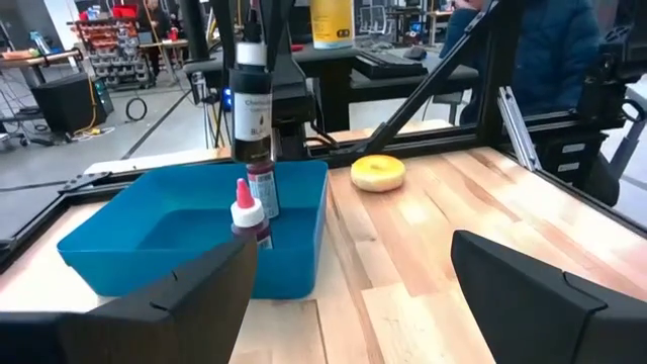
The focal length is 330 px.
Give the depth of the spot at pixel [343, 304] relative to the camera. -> 30.7 centimeters
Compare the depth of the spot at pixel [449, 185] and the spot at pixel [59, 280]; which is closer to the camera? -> the spot at pixel [59, 280]
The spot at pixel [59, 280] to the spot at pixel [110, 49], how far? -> 553.1 centimeters
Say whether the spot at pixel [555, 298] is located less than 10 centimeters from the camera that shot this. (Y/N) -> Y
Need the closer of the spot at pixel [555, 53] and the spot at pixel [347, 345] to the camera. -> the spot at pixel [347, 345]
